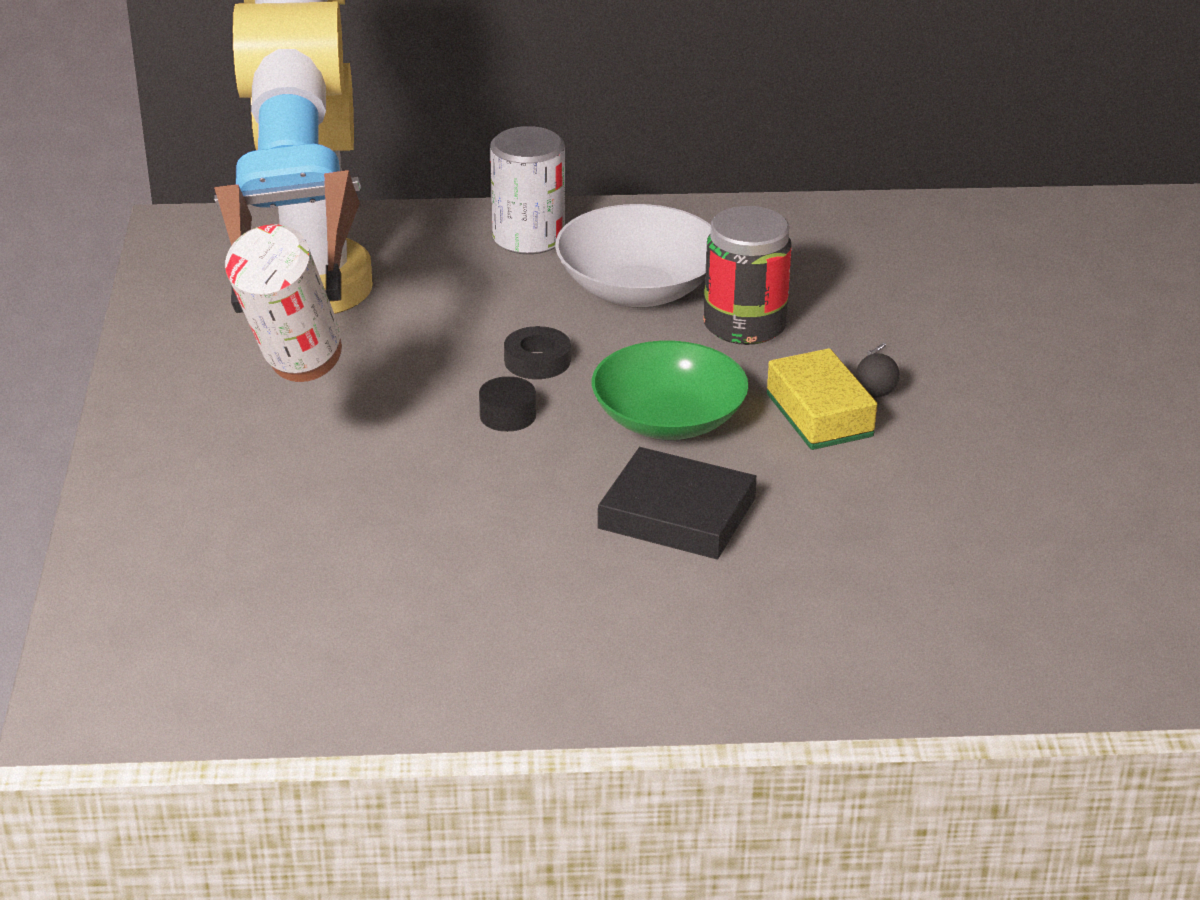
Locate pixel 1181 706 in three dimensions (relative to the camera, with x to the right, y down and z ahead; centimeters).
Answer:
(44.1, 19.4, 165.7)

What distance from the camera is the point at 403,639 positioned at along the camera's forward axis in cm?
171.5

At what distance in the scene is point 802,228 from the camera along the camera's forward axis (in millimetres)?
2252

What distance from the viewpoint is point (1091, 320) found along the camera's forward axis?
2109 mm

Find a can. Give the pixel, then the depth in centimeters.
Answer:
(527, 189), 215.7 centimeters

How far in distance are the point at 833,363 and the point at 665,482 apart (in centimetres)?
23.0

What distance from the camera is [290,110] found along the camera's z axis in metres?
1.840

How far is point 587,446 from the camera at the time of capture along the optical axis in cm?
193.1

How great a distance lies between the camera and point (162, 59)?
2.380 meters

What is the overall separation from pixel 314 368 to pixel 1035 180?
1065 mm

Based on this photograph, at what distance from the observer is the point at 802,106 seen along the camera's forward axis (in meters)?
2.454

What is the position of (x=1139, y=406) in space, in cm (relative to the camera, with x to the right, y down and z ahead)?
(49.1, -4.0, 198.8)

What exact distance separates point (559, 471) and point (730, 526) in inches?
6.86

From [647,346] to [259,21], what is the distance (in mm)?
450

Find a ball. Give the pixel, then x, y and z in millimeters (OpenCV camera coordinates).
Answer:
(878, 374), at (251, -68, 1971)

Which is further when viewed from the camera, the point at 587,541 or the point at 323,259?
the point at 323,259

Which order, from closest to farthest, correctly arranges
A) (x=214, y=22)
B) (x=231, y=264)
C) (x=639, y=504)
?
(x=231, y=264) < (x=639, y=504) < (x=214, y=22)

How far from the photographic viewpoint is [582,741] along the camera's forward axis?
5.317 feet

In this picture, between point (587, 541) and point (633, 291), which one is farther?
point (633, 291)
